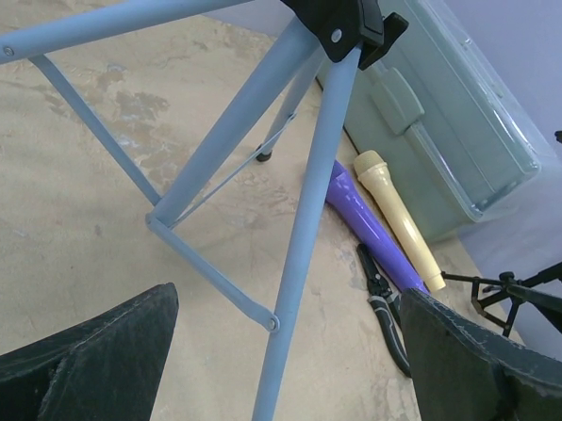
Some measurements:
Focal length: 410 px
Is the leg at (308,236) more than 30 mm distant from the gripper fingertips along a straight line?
Yep
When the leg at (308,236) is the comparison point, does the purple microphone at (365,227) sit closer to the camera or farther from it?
Farther
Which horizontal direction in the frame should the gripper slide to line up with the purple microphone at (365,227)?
Right
